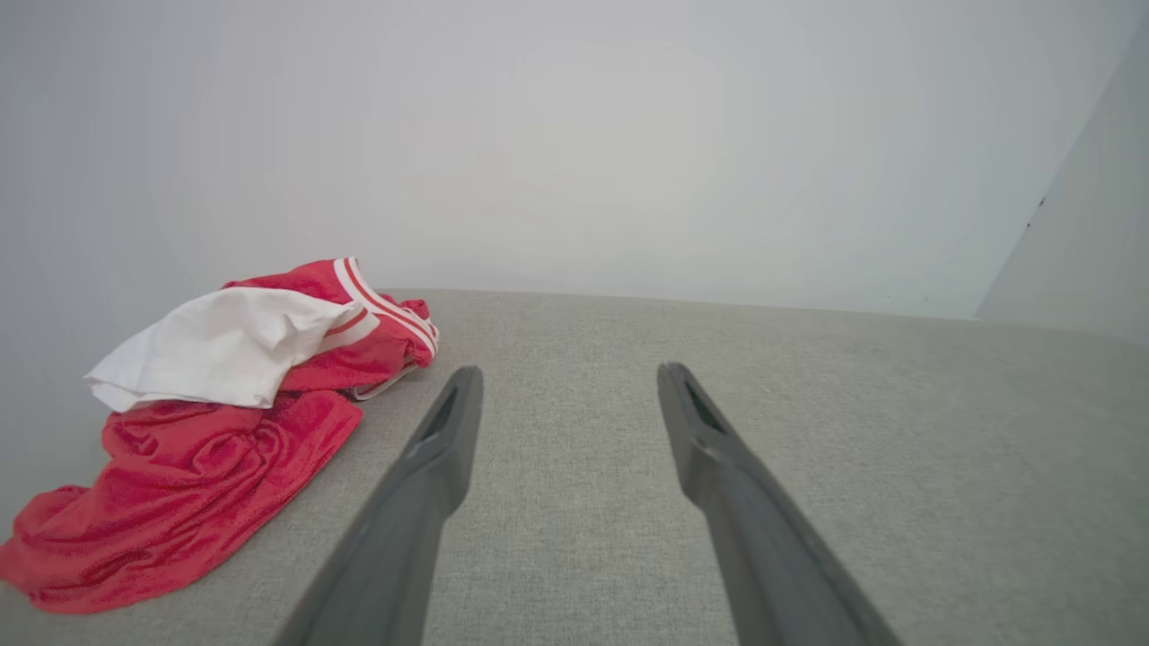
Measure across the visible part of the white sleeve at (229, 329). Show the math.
Real size ≈ 6.3 cm
Endpoints: (228, 288), (231, 404)
Size in pixels = sqrt((231 - 228)^2 + (404 - 288)^2) = 116 px
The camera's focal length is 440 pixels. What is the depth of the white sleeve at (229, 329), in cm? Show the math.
Depth = focal length * real size / size in pixels = 440 * 6.3 / 116 = 23.9 cm
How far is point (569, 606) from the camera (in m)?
0.200
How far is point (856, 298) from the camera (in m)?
0.681
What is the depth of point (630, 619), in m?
0.196
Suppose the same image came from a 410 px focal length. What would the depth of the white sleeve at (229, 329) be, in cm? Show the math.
Depth = focal length * real size / size in pixels = 410 * 6.3 / 116 = 22.3 cm
